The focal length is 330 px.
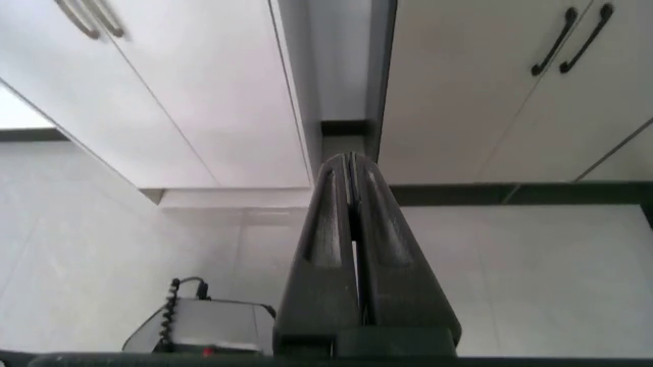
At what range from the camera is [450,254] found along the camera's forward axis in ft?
3.44

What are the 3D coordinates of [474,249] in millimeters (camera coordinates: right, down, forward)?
(480, 213, 1052)

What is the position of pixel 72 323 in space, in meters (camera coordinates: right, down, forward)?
(-0.757, 0.428, 0.998)

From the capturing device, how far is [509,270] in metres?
1.03

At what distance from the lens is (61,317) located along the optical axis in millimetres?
1004

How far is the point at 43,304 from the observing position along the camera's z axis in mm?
1018

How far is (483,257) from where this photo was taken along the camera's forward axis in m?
1.04

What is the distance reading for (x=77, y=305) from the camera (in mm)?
1016

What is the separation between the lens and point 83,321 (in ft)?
3.28

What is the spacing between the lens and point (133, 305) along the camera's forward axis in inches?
40.04

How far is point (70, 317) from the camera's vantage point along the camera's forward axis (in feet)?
3.29

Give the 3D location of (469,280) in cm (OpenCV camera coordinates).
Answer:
(45.3, 30.6, 102.7)
